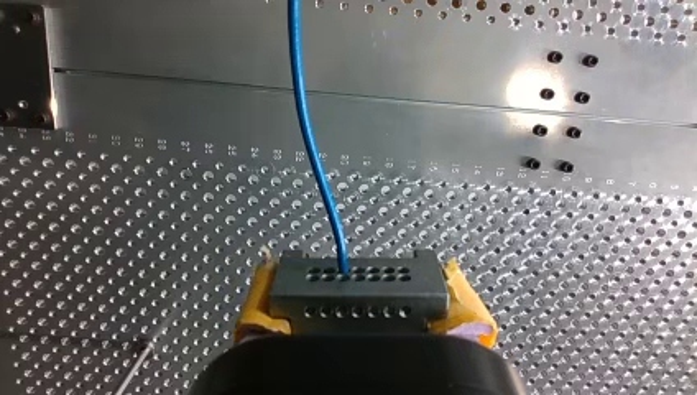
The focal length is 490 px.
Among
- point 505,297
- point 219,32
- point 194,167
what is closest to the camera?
point 219,32

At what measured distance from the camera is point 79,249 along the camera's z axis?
1.528 feet

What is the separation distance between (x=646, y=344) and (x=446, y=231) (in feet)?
0.80

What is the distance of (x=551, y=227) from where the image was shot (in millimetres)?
461

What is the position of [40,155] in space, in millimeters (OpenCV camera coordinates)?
(-272, -49, 435)

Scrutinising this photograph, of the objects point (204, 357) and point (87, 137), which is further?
point (204, 357)

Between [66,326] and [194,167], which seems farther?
[66,326]

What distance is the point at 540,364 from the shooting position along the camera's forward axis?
0.51 m

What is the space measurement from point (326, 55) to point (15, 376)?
1.465 ft

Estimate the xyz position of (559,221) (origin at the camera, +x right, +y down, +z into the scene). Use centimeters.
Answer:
(19.3, 0.9, 45.8)

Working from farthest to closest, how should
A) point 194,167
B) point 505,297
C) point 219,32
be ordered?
point 505,297
point 194,167
point 219,32

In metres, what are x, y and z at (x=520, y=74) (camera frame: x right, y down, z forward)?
(0.143, -0.115, 0.418)

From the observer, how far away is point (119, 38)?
0.41 meters

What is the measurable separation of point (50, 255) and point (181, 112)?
0.620 ft

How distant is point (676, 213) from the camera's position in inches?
18.00

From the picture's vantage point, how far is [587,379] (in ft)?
1.68

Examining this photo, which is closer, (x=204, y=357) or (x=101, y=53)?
(x=101, y=53)

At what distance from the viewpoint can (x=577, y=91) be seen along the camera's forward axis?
0.42m

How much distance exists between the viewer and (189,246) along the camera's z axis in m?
0.46

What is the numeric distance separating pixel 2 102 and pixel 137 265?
0.18m

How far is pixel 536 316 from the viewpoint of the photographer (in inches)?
19.27

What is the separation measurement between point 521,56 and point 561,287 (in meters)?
0.22

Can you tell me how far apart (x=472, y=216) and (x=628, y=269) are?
0.531 ft
